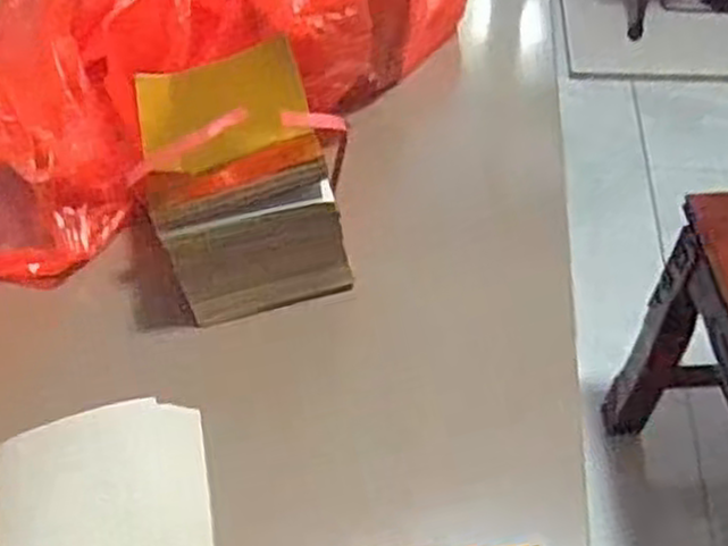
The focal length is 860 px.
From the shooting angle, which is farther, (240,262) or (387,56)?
(387,56)

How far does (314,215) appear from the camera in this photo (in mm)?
451

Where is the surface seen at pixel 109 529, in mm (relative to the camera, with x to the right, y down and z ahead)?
(-124, 124, 396)

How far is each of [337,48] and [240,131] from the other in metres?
0.107

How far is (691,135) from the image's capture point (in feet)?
7.373

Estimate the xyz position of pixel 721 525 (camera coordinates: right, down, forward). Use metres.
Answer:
(0.505, 0.369, 1.324)

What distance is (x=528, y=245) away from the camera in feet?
5.962

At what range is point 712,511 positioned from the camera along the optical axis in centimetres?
134.0

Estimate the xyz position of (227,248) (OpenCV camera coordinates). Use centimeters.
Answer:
(-7.5, -1.3, 45.2)

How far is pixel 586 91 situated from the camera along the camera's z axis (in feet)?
6.717

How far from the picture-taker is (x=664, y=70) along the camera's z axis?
220.1 centimetres

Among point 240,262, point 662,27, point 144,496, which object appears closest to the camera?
point 144,496

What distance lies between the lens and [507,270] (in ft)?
5.757

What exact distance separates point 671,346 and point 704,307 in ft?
0.393

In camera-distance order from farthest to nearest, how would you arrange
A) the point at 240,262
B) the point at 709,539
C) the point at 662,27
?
the point at 662,27 > the point at 709,539 > the point at 240,262

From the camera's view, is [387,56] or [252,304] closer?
[252,304]

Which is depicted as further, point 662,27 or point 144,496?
point 662,27

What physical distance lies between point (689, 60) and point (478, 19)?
0.633m

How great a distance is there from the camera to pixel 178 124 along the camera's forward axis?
44.6 centimetres

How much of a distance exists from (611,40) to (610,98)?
0.688 ft

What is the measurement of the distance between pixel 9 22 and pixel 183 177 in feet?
0.643

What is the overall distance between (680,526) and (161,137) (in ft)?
3.856

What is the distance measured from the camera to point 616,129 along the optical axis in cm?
205.5
